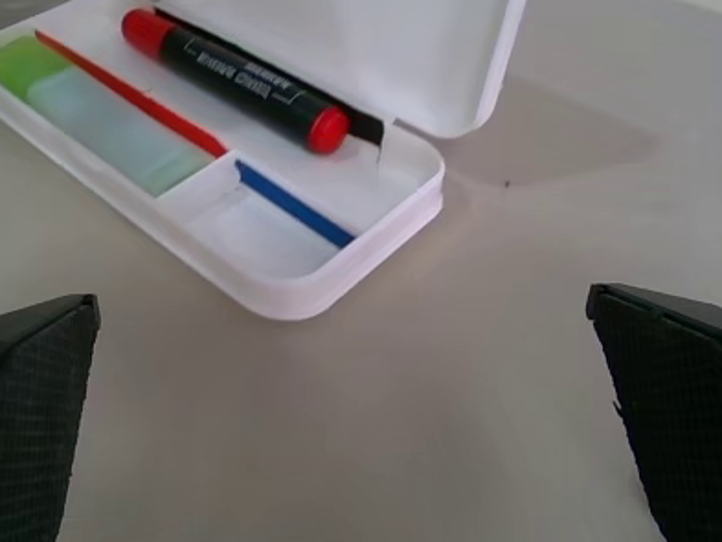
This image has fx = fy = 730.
For the log: distance between the surface at (544,184) and the open pencil case at (318,271)? [cm] Round it. Answer in JSON. Answer: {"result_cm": 11}
Please report the distance between the lens and the surface at (544,184). [cm] Round it. Answer in JSON. Answer: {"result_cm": 27}
Work out how far the surface at (368,271) is from the surface at (456,333). [cm] Round it. Answer in JSON. Answer: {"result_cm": 3}
Distance of the open pencil case at (318,271) from the lens? [cm] Round it. Answer in JSON. Answer: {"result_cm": 21}
